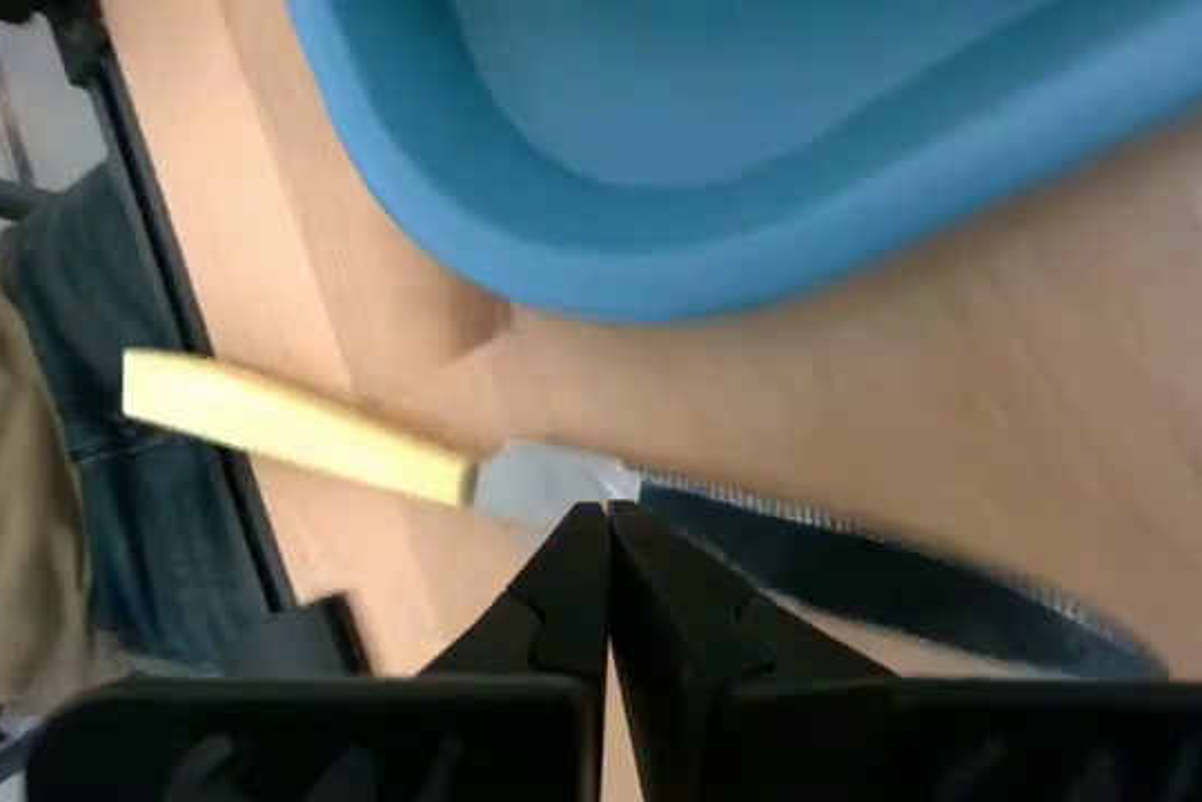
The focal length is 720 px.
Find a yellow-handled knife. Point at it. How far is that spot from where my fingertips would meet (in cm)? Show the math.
Where the fingertips would meet: at (600, 526), depth ≈ 10.9 cm
Yellow-handled knife: at (372, 453), depth ≈ 16.1 cm
Ahead = object depth − fingertip depth = 16.1 − 10.9 = 5.2 cm
Right of the fingertips ≈ -4.6 cm
Down from the fingertips ≈ -0.8 cm
Total distance = √(ahead² + right² + down²) = √(5.2² + (-4.6)² + (-0.8)²) = 7.0 cm
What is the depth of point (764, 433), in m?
0.119
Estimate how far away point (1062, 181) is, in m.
0.094
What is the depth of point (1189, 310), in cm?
8.8
